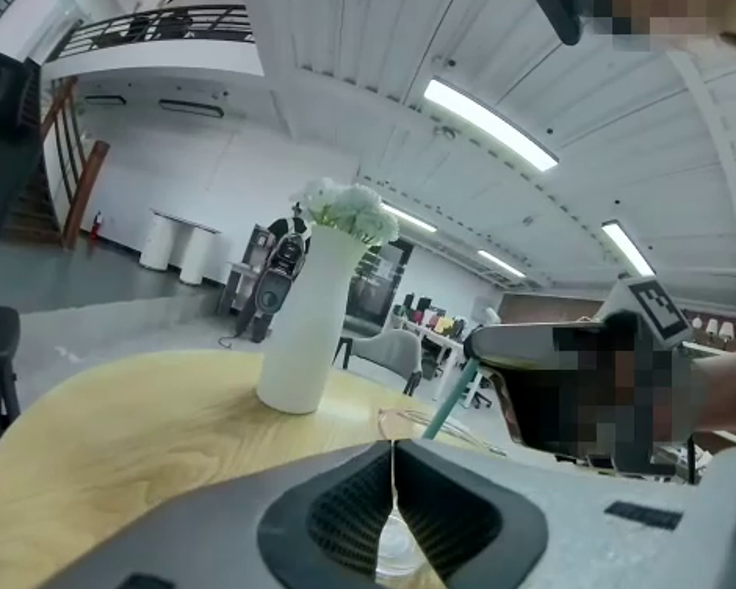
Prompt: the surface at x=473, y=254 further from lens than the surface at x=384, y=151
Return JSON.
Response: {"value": true}

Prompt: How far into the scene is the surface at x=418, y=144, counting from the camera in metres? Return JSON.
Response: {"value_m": 2.78}

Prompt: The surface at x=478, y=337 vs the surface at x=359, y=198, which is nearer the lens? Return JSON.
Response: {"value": "surface at x=478, y=337"}

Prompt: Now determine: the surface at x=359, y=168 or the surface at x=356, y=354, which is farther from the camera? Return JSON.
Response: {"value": "surface at x=359, y=168"}

